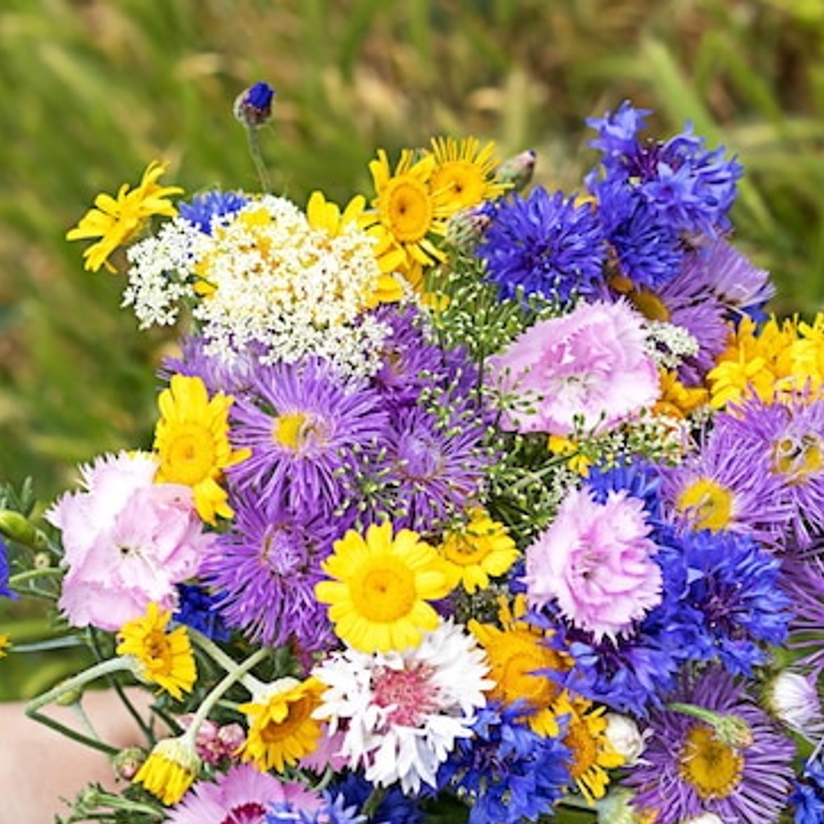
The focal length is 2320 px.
Looking through the camera, the purple aster flower seen at <713, 766> is about 617 mm away.
Looking through the camera, the yellow flower seen at <196, 443> is about 594 mm away.
The pink carnation seen at <125, 541> has a depth from the camera of 599 mm.
The camera is separated from the blue cornflower seen at <722, 598> by 586 mm.
Taking depth into account, the blue cornflower seen at <722, 598> and the yellow flower seen at <196, 443> are 140 mm apart.
Point <457, 352> is at a depth of 631 mm.
